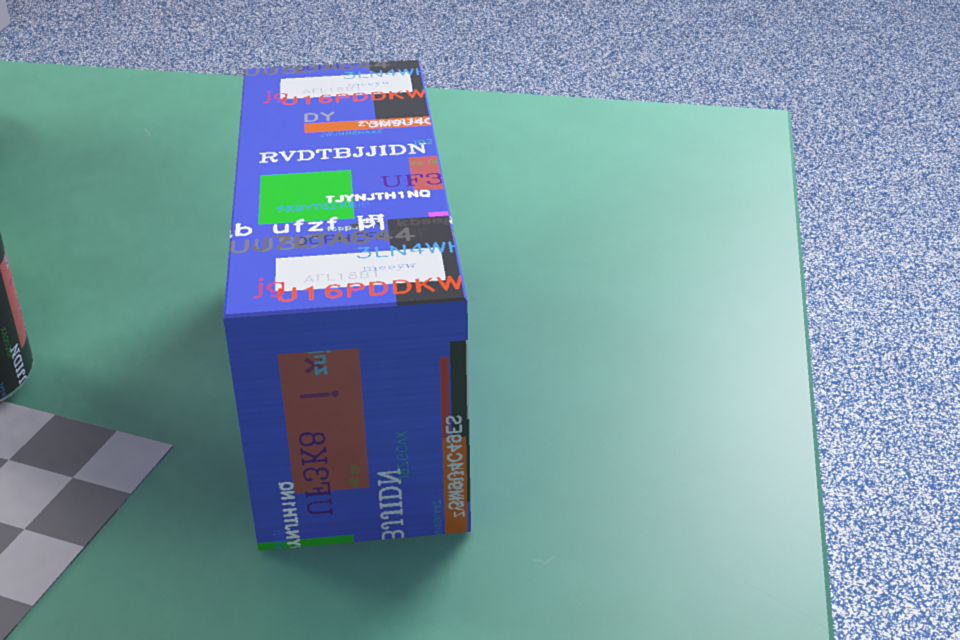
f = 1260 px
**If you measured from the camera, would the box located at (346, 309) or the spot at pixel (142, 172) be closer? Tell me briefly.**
Going with the box located at (346, 309).

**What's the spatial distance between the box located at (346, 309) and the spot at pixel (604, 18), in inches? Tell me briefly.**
It comes to 88.3 inches.

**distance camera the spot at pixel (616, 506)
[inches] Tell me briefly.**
The spot at pixel (616, 506) sits about 16.5 inches away.

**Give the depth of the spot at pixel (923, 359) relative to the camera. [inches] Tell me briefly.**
The camera is 61.9 inches from the spot at pixel (923, 359).

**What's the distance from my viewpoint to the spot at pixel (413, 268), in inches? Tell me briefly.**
It's about 14.5 inches away.

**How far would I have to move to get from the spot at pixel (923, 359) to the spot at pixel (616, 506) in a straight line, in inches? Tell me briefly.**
49.6 inches

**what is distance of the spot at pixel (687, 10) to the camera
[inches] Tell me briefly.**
Roughly 99.6 inches.

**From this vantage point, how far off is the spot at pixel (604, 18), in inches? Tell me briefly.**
98.4 inches, roughly.

